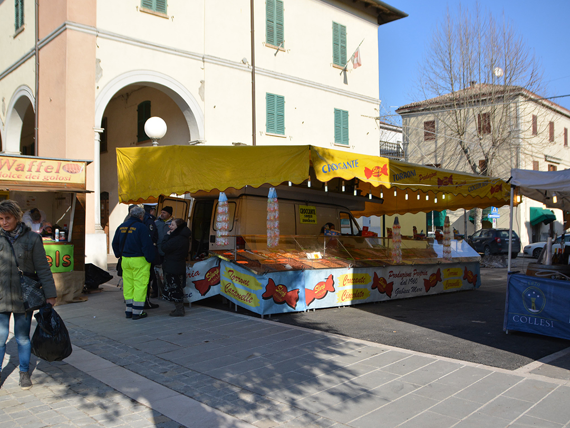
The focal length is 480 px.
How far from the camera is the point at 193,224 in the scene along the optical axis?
409 inches

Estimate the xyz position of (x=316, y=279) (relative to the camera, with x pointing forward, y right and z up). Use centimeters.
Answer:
(843, 55, -117)

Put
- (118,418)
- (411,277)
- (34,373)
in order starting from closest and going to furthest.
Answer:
(118,418)
(34,373)
(411,277)

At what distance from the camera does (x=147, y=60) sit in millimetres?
14614

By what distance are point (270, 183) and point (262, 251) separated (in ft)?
4.68

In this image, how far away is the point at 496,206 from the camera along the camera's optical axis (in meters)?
12.4

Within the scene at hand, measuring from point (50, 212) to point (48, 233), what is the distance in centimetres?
493

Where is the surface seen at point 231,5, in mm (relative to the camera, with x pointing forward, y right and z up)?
(16662, -1869, 7306)

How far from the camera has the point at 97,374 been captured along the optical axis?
5005mm

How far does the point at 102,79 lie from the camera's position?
45.2 ft

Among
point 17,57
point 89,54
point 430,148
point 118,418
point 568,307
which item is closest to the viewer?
point 118,418

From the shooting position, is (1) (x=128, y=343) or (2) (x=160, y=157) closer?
(1) (x=128, y=343)

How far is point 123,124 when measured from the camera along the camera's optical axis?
1925 cm

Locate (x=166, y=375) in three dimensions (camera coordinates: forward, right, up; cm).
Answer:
(496, -124, -168)

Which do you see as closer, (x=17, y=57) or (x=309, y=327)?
(x=309, y=327)

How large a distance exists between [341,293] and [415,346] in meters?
2.82

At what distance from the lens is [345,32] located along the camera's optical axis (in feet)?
66.0

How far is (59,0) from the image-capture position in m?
13.6

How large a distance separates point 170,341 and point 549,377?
4435 millimetres

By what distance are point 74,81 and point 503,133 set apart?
69.9ft

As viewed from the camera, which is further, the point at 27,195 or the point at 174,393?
the point at 27,195

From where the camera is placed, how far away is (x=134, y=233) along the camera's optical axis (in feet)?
24.7

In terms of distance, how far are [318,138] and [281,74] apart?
293cm
